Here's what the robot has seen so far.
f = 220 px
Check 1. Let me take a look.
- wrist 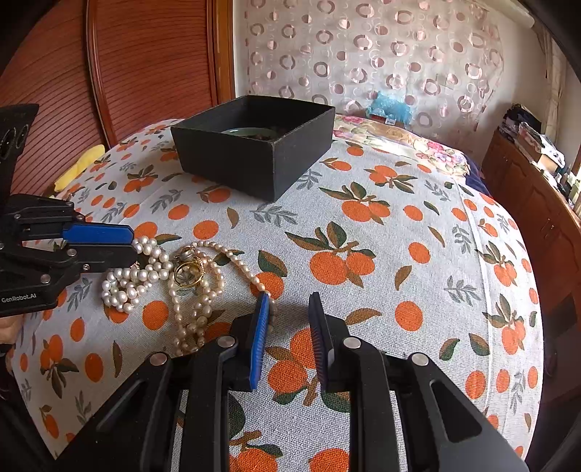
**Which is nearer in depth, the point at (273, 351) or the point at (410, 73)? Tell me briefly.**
the point at (273, 351)

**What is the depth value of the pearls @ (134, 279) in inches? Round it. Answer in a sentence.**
I'd say 5 inches.

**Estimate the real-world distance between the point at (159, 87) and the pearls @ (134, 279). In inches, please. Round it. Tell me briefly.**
42 inches or so.

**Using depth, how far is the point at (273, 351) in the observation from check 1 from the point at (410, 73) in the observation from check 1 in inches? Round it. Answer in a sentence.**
The distance is about 81 inches.

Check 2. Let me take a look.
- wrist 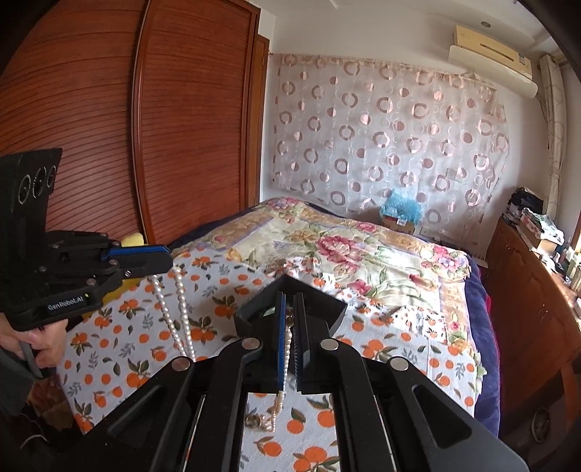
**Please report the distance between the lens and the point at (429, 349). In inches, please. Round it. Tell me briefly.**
About 12 inches from the camera.

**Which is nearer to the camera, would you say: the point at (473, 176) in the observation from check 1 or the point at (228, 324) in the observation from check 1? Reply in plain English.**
Should be the point at (228, 324) in the observation from check 1.

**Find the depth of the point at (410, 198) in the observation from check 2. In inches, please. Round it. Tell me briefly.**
Looks like 70 inches.

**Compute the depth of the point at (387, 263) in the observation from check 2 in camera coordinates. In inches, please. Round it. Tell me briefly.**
Maybe 41 inches.

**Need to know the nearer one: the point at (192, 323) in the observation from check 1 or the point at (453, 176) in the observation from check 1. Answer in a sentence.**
The closer one is the point at (192, 323) in the observation from check 1.

